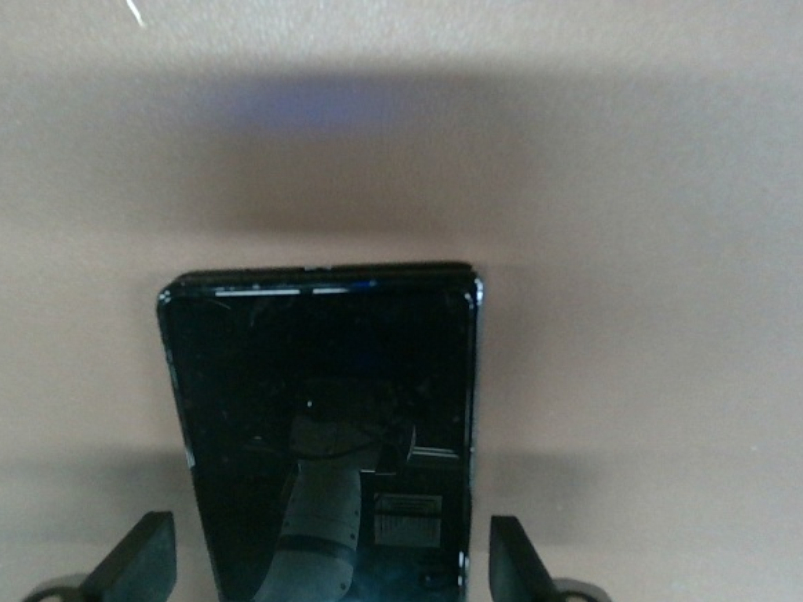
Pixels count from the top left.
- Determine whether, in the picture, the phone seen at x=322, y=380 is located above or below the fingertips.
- above
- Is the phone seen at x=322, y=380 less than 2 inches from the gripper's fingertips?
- no
